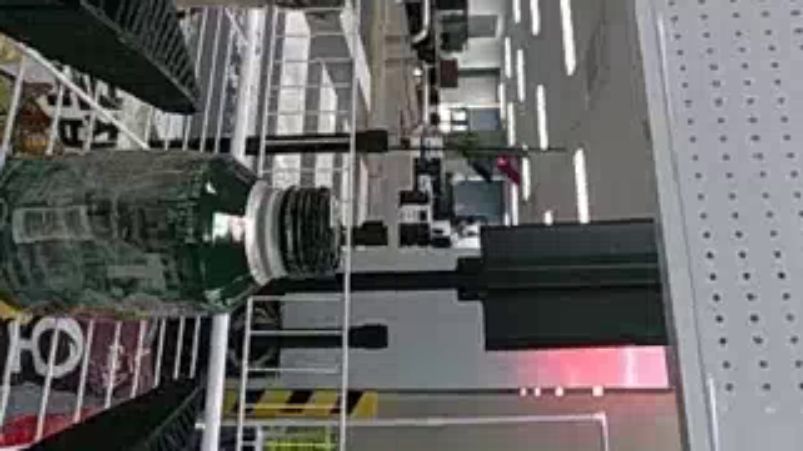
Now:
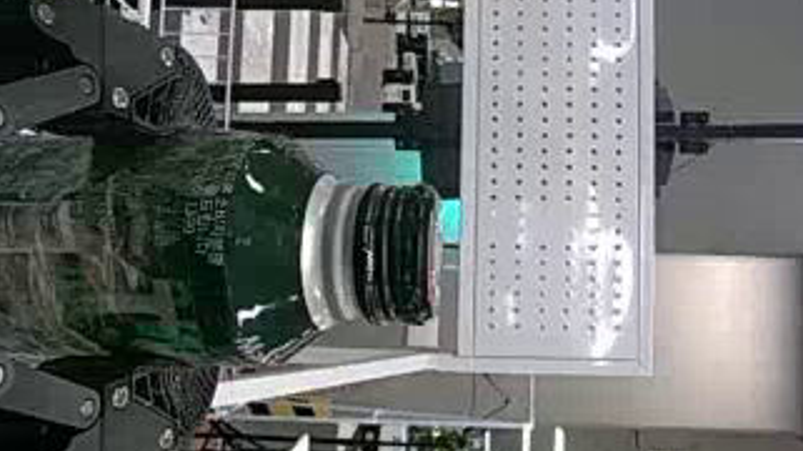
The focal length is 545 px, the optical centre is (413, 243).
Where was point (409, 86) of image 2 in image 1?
[425, 206]
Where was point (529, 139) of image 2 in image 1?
[777, 369]
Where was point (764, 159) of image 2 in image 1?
out of view
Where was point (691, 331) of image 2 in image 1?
out of view
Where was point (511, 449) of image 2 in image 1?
out of view
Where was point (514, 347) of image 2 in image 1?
out of view
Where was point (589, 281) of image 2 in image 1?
out of view
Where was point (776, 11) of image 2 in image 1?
out of view
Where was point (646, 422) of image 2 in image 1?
out of view
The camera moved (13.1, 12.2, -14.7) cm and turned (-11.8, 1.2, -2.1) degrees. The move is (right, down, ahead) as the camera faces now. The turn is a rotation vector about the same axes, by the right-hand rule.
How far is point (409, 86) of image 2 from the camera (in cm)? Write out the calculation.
In image 1: (425, 206)
Lens distortion: small
With the camera's turn undone = (425, 206) rotated by (11.8, -1.2, 2.1) degrees = (417, 90)
Disparity in x = 417 − 409 = 8 px, too small to triangulate
Estimated depth ≈ 852.3 cm
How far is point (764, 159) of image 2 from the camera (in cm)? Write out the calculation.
In image 1: out of view, so can't triangulate
Estimated depth ≈ 244.2 cm
